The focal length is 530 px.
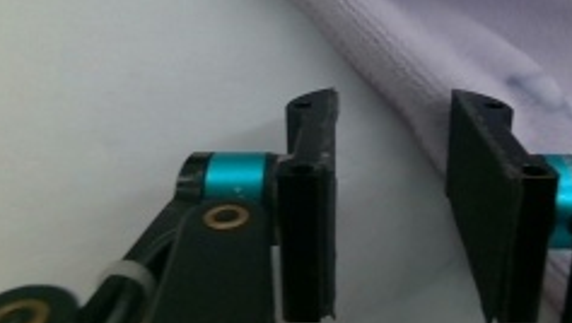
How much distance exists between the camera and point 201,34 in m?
0.128

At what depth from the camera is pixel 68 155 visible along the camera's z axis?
11.4 centimetres

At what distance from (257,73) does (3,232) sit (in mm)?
60

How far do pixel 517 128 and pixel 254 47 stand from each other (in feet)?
0.210

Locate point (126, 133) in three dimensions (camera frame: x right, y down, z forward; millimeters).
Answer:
(-34, -6, 116)

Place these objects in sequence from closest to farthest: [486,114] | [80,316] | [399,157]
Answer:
[80,316] → [486,114] → [399,157]

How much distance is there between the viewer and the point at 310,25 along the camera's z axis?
0.417 feet

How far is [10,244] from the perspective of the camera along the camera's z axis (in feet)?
0.347

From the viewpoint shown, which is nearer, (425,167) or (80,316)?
(80,316)

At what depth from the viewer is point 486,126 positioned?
81 millimetres

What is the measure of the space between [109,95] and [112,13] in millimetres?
24

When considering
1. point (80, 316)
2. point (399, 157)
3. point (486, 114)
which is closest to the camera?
point (80, 316)

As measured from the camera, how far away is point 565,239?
0.073m

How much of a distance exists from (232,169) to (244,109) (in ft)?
0.137

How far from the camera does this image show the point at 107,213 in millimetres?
109

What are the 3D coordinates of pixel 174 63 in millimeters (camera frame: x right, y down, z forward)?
(-26, -23, 124)

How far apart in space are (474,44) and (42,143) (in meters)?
0.097

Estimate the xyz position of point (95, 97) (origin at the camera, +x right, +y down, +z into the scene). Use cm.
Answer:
(-4.2, -1.4, 12.0)

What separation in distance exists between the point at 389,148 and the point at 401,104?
1.1 centimetres

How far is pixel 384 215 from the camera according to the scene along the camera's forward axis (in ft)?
0.366

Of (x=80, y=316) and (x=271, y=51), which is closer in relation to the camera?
(x=80, y=316)

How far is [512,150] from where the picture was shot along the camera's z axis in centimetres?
7.4

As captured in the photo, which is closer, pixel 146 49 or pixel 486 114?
pixel 486 114
